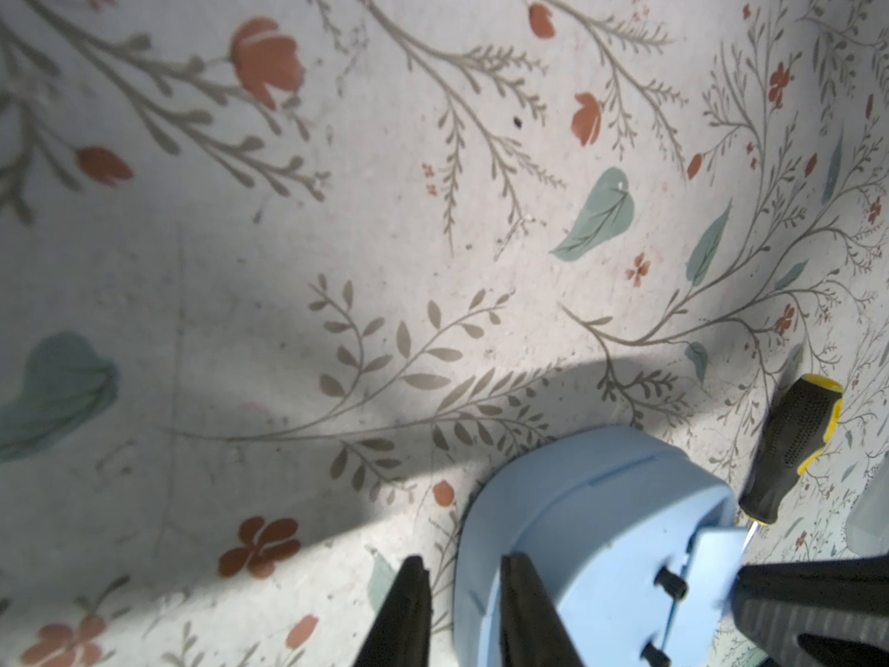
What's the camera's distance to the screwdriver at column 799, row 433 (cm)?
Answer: 20.3 cm
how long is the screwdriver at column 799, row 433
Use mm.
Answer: 82 mm
